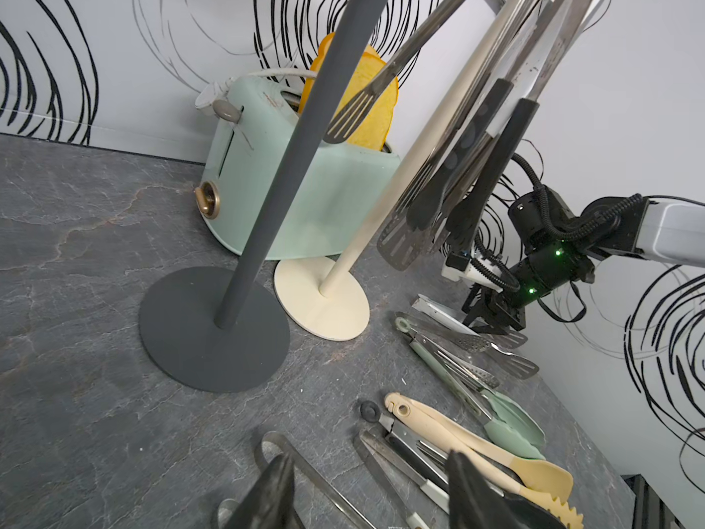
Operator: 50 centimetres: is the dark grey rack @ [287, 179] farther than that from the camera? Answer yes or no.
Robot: no
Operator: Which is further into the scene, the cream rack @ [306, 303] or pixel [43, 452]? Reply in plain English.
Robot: The cream rack @ [306, 303], by depth.
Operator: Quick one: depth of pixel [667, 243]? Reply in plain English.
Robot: Somewhere near 34.9 centimetres.
